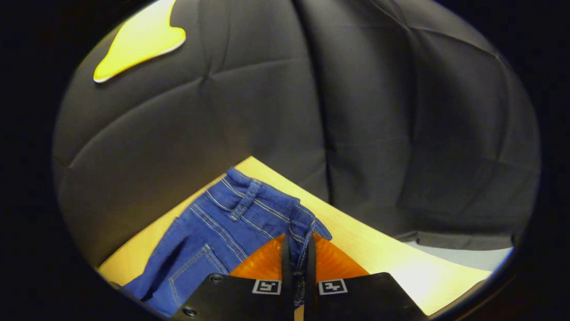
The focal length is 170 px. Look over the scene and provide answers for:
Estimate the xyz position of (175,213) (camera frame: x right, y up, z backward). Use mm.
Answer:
(-257, -137, -306)

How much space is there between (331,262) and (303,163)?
427 mm

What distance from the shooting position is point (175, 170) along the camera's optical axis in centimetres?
29.3

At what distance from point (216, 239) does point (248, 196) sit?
66 mm

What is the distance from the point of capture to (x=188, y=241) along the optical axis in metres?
0.139

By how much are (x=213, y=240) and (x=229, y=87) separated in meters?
0.292

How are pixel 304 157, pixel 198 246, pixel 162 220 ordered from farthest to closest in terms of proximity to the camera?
1. pixel 304 157
2. pixel 162 220
3. pixel 198 246

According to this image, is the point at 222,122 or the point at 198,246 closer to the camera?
the point at 198,246

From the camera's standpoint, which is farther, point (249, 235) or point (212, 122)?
point (212, 122)

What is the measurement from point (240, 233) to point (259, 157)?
11.02 inches

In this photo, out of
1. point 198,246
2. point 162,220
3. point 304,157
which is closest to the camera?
point 198,246

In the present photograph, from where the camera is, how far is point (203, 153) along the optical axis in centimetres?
32.3

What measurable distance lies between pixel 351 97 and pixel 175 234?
46.6 cm

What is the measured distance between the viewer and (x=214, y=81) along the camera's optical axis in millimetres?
257

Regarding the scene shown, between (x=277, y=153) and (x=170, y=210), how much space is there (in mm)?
326

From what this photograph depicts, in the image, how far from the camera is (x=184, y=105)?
0.246 m

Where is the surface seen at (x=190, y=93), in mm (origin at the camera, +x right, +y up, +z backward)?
(-172, 137, -241)

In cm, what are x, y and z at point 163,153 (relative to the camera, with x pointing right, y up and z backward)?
(-23.9, 1.7, -26.0)

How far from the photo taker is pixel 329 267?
0.072 m

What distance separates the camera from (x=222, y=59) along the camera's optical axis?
0.790 ft

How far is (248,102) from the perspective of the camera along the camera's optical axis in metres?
0.326

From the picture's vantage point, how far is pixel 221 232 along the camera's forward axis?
0.489 feet
